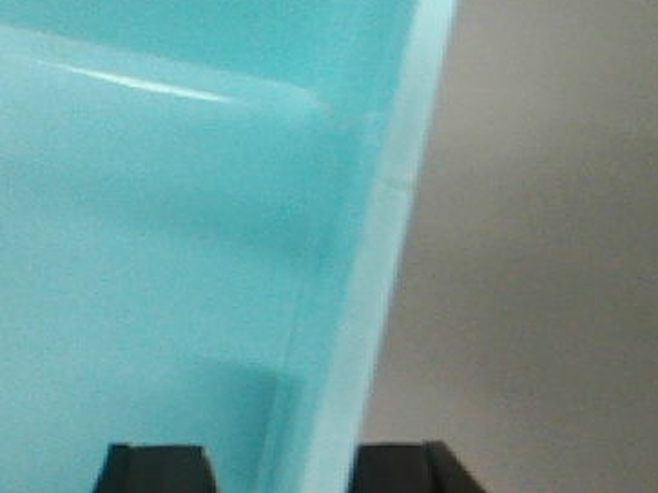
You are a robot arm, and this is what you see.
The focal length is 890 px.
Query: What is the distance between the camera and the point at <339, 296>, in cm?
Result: About 10.7 centimeters.
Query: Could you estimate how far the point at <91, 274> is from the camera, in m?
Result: About 0.200 meters.
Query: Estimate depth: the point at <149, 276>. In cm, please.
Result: About 20.2 centimeters.
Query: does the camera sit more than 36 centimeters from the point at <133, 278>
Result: No.
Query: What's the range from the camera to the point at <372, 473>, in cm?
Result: About 9.9 centimeters.
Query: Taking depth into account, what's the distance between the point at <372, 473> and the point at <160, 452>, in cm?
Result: About 2.4 centimeters.
